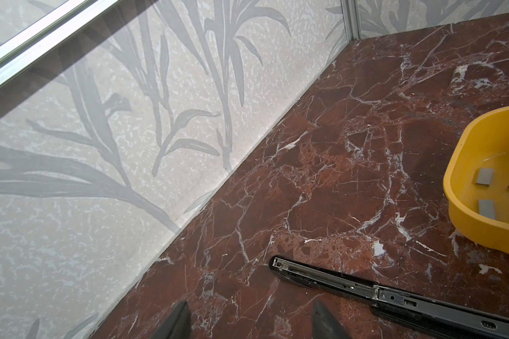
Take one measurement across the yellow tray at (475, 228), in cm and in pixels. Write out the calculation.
True size ≈ 15.9 cm
Edge pixels: (497, 109), (502, 251)
Apparent size = √((502 − 497)² + (251 − 109)²) = 142 px
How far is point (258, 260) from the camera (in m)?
0.372
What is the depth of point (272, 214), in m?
0.419
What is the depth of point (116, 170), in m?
0.442
